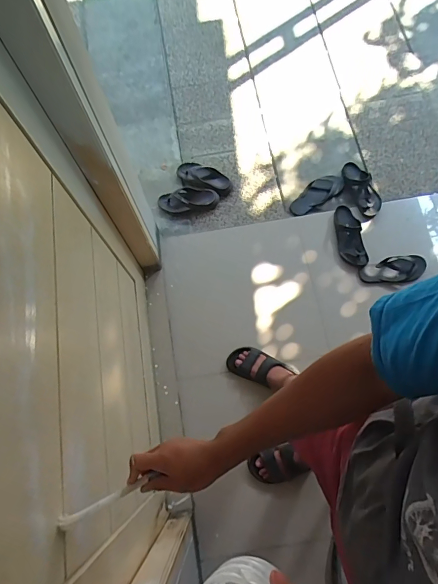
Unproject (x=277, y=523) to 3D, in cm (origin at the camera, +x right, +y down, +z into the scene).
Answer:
(20.3, 79.6, 132.1)

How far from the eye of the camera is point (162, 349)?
150.4 cm

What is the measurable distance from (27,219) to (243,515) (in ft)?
3.999

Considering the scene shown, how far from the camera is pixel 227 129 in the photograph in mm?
1886

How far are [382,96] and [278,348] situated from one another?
4.662ft

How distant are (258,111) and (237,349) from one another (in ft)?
4.044

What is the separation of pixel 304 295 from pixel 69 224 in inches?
39.62

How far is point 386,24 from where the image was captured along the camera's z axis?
82.82 inches

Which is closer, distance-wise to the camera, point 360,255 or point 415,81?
point 360,255

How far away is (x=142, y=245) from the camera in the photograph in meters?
1.350

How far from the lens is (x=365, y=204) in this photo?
5.521 feet

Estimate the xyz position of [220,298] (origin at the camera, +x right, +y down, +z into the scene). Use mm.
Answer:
(7, 26, 1634)

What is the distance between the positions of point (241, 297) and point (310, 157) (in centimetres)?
73.0

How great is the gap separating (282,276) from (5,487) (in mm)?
1279

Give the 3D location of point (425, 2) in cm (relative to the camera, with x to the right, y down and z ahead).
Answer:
(117.0, -163.6, 217.3)

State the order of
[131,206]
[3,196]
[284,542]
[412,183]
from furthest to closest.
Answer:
[412,183] → [284,542] → [131,206] → [3,196]

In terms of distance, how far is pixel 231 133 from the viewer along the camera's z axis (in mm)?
1886

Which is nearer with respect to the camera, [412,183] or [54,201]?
[54,201]

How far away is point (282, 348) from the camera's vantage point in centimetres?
152.0

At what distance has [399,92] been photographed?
1.960 m

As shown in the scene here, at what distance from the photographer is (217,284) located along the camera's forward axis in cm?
166.2

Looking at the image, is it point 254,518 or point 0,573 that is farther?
point 254,518

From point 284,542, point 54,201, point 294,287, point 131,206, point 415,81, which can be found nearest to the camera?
point 54,201
